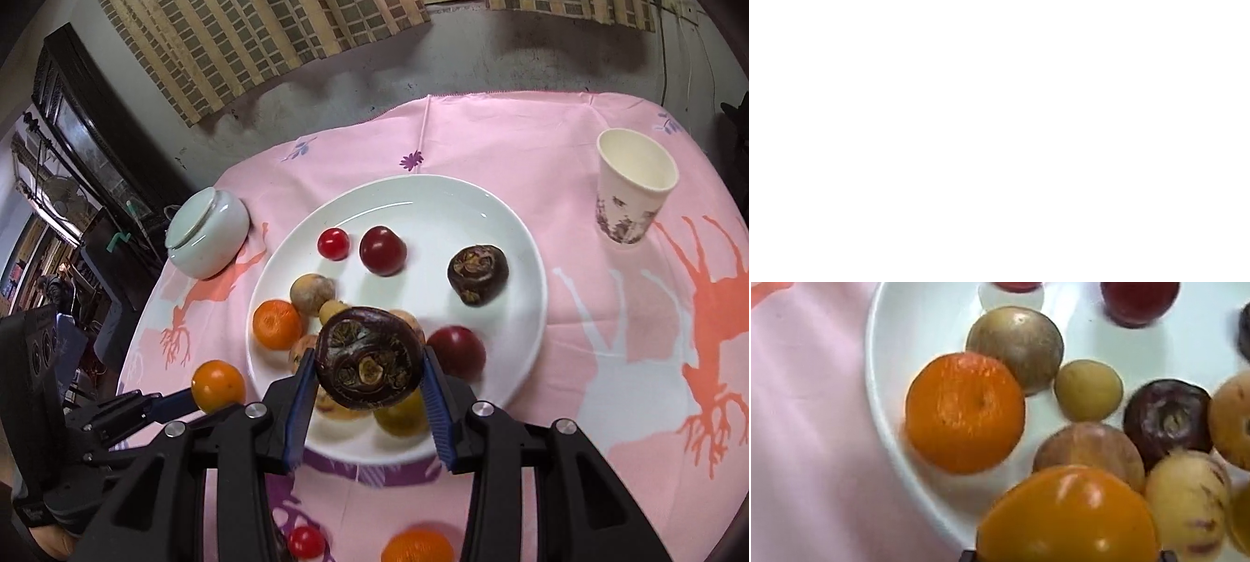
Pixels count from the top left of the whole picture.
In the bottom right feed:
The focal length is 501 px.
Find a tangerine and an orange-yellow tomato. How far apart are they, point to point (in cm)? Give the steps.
Tangerine: pixel (965, 412), depth ≈ 17.2 cm
Orange-yellow tomato: pixel (1067, 542), depth ≈ 10.2 cm
Gap across the image ≈ 4.7 cm
Depth gap = 17.2 − 10.2 = 7.0 cm
Total distance = √(gap across the image² + depth gap²) = √(4.7² + 7.0²) = 8.4 cm
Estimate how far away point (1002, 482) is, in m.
0.20
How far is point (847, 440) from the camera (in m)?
0.20
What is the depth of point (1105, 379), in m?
0.21
